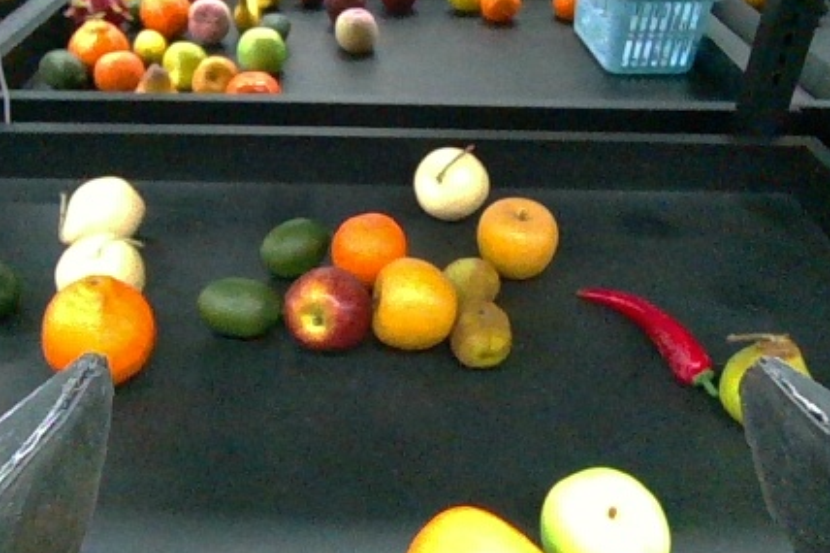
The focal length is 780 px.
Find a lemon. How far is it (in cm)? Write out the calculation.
Pixel: (414, 303)
Opposite edges: (415, 259), (415, 350)
Span in the image = 350 - 259 = 91 px
True span ≈ 8.4 cm
Distance from the camera = focal length · true span / span in the image = 780 · 8.4 / 91 = 72.0 cm
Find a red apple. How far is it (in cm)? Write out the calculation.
Pixel: (328, 307)
Opposite edges: (284, 308), (371, 308)
Span in the image = 371 - 284 = 87 px
True span ≈ 8.0 cm
Distance from the camera = focal length · true span / span in the image = 780 · 8.0 / 87 = 71.7 cm
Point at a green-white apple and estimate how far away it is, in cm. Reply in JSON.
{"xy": [606, 532], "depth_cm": 49.1}
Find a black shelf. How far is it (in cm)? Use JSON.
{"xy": [319, 453], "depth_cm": 62.1}
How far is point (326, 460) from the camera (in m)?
0.62
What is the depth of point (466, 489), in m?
0.59
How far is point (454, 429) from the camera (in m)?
0.64
